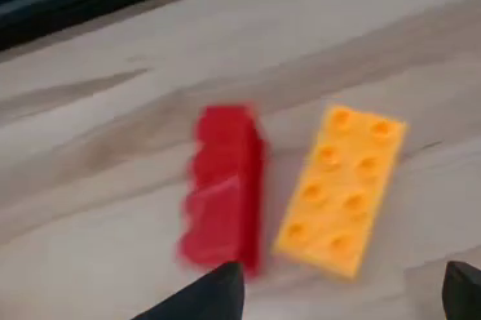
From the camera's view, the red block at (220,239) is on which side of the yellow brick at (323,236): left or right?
left

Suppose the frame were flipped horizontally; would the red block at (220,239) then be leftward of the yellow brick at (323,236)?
no

